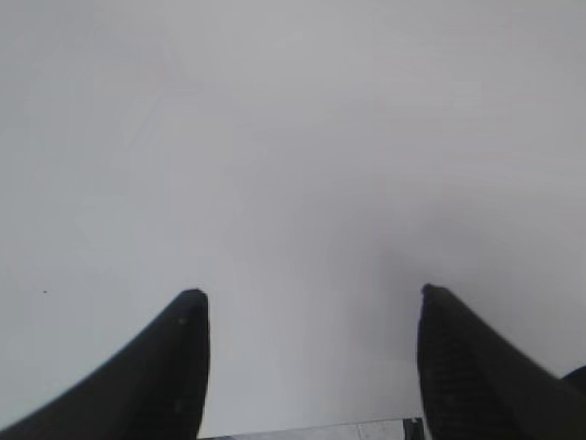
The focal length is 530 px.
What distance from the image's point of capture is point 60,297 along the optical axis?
363 mm

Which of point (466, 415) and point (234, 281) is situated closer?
point (466, 415)

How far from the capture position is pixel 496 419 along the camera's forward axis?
3.09 inches

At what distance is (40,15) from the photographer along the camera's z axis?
0.325 m

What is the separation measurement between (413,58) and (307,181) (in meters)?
0.093

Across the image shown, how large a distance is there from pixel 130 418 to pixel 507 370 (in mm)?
56

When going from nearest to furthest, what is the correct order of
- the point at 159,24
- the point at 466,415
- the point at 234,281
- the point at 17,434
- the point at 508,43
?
the point at 17,434 → the point at 466,415 → the point at 508,43 → the point at 159,24 → the point at 234,281

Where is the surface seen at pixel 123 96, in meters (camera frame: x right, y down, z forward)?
(-0.104, -0.076, 0.327)

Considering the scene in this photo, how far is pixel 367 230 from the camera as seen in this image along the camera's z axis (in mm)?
320

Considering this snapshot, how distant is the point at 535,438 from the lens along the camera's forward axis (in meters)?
0.068

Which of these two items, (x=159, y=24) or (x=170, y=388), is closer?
(x=170, y=388)

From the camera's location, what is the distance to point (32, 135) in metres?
0.342

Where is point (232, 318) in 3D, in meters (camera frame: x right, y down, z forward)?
(-0.038, 0.062, 0.346)

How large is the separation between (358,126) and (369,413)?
17.9 centimetres

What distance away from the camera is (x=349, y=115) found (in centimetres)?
30.8

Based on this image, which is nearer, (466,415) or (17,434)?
(17,434)

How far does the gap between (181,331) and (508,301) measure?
264mm

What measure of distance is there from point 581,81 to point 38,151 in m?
0.324

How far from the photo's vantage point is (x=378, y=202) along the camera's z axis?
0.316 meters

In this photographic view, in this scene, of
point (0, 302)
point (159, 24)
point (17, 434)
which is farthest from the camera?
point (0, 302)

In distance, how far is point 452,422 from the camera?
9.9cm

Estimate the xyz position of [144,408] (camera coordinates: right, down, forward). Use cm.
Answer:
(-2.1, 2.7, 8.0)

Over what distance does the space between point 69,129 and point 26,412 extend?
0.199 m
